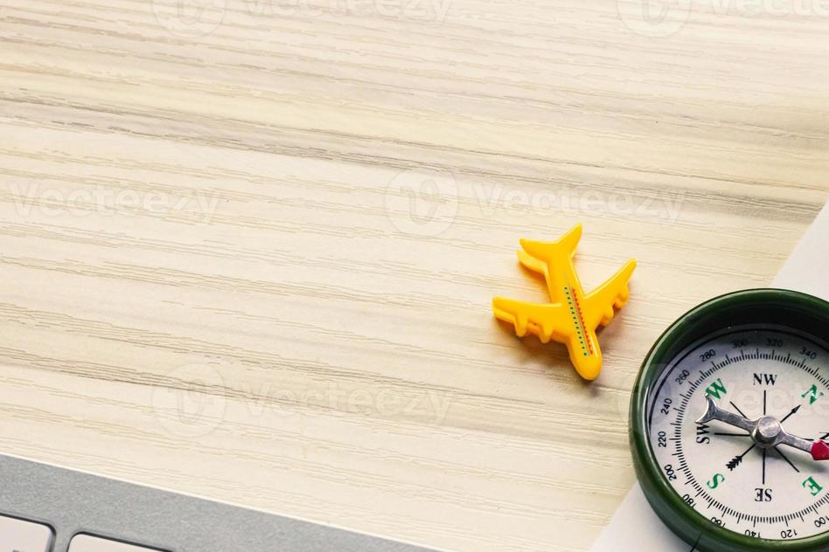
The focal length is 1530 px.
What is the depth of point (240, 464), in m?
0.25
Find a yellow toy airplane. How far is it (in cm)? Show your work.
Location: (567, 302)
Endpoints: (533, 241), (602, 369)
Size in pixels = √((602 - 533)² + (369 - 241)²) = 145 px
Real size ≈ 2.4 cm
Depth = focal length × real size / size in pixels = 1530 × 2.4 / 145 = 25.3 cm
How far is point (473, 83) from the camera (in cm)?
26.5
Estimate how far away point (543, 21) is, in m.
0.27
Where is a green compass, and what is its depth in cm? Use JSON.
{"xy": [771, 428], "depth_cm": 24.2}
